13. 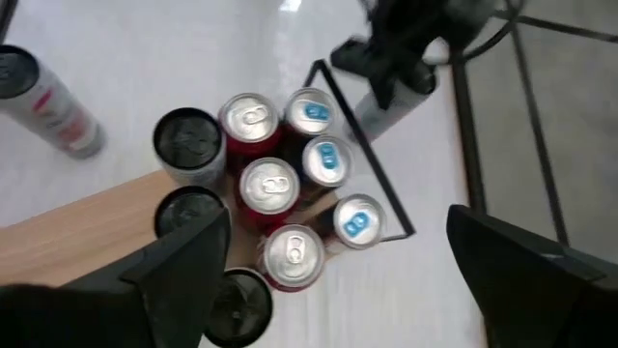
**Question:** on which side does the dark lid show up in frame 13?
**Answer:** left

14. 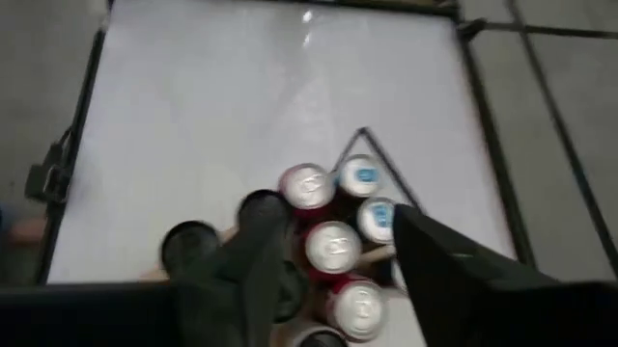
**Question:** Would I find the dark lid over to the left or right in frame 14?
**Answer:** left

